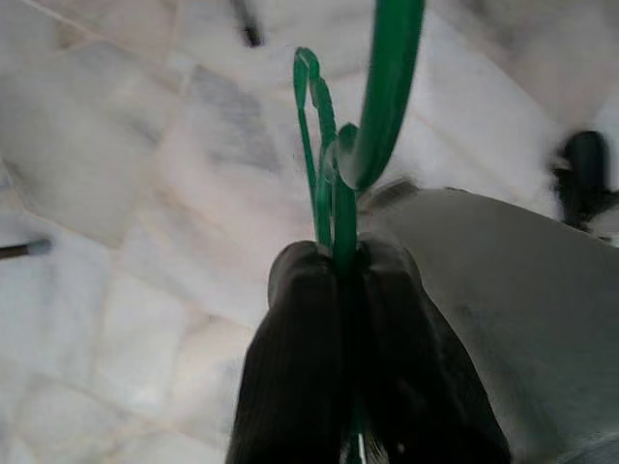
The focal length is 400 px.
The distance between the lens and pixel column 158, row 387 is 73.0 cm.
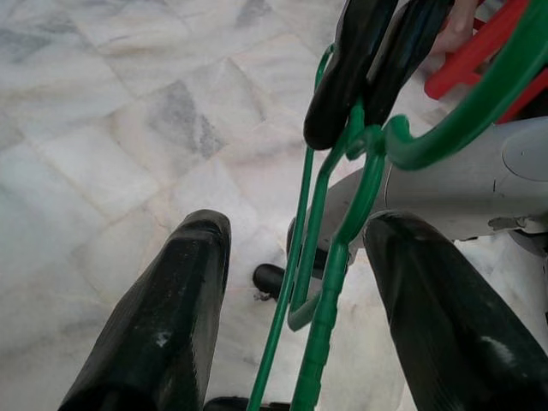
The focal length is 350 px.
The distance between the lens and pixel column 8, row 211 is 74.2 cm.
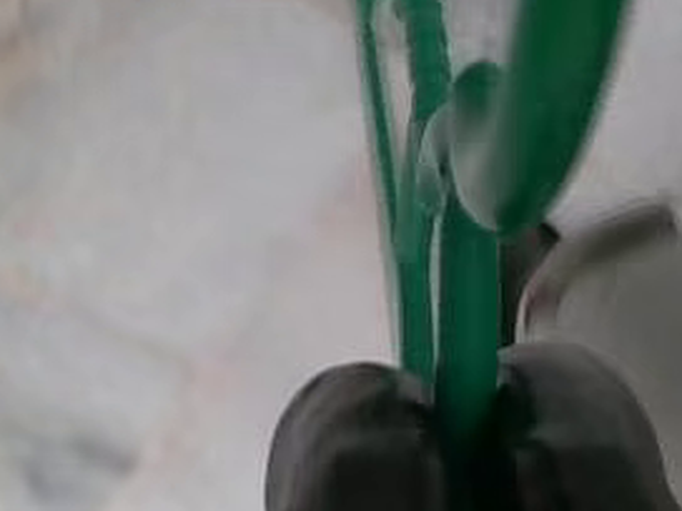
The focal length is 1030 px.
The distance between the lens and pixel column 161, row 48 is 64.9 cm.
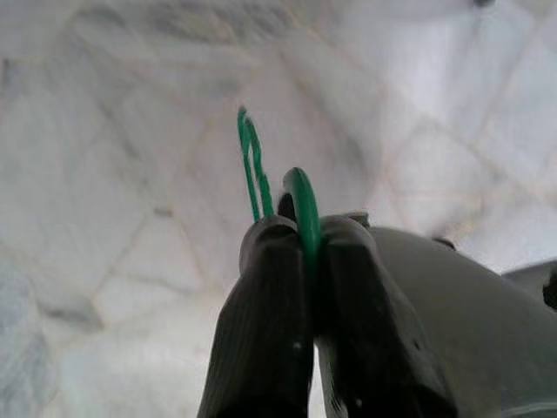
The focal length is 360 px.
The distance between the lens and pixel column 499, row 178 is 67.7 cm.
